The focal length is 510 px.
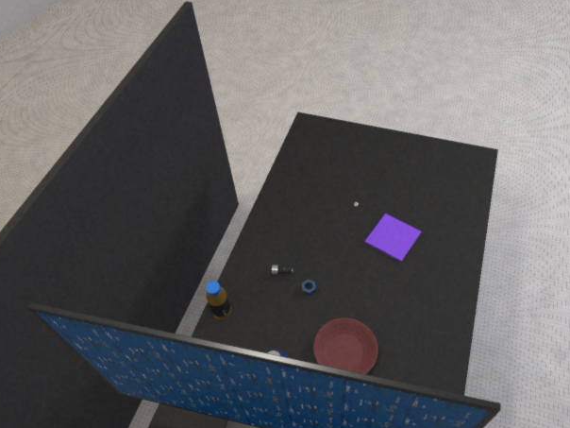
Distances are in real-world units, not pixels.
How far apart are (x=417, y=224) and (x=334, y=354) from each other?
0.42 meters

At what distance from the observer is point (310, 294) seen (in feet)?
3.97

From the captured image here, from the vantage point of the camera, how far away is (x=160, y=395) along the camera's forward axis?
2.960 ft

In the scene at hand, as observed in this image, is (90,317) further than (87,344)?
No

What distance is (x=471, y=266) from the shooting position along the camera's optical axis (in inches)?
48.59

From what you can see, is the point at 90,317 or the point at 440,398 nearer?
the point at 440,398

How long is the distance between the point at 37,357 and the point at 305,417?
0.69 metres

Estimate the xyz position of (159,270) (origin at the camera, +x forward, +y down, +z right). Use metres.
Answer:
(1.609, 0.180, -0.400)

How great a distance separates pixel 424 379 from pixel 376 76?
6.166 ft

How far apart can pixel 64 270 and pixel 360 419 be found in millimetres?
774

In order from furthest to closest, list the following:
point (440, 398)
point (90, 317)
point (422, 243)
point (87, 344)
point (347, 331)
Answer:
point (422, 243), point (347, 331), point (87, 344), point (90, 317), point (440, 398)

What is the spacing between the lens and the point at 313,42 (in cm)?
282.2

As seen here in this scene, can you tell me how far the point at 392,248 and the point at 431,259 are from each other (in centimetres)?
10.0

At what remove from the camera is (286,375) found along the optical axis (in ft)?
2.11

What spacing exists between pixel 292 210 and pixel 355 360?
1.456 feet

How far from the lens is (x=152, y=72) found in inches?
51.78

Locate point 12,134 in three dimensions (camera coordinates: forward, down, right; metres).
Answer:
(2.540, -0.398, -1.366)

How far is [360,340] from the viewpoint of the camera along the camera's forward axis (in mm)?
1138

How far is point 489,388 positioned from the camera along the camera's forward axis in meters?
1.65

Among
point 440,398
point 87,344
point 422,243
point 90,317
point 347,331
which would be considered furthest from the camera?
point 422,243

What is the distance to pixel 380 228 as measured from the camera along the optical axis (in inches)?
51.61

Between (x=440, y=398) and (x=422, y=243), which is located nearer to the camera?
(x=440, y=398)

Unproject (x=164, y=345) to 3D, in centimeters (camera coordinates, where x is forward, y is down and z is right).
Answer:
(66.4, 17.2, -15.8)
